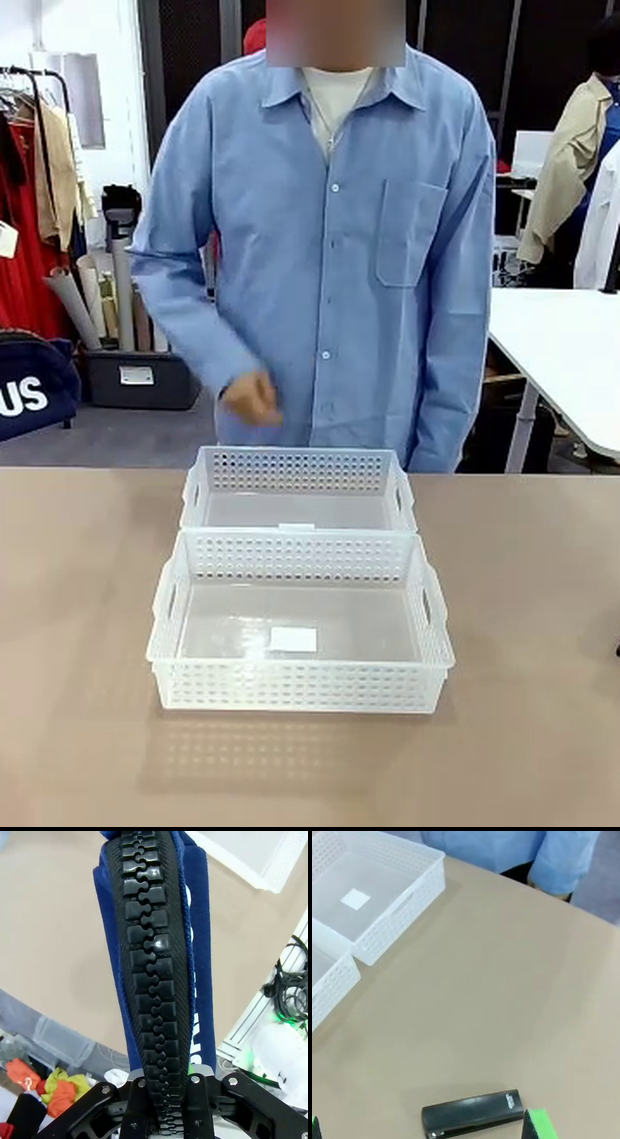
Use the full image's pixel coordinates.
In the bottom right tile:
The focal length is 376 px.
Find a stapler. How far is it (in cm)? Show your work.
Pixel: (475, 1114)
Endpoints: (422, 1126), (520, 1101)
Apparent size = √((520 - 422)² + (1126 - 1101)²) = 101 px
Actual size ≈ 11.4 cm
Distance = focal length × actual size / apparent size = 376 × 11.4 / 101 = 42.4 cm
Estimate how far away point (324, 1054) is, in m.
0.528
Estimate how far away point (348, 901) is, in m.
0.660
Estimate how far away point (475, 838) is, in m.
0.637
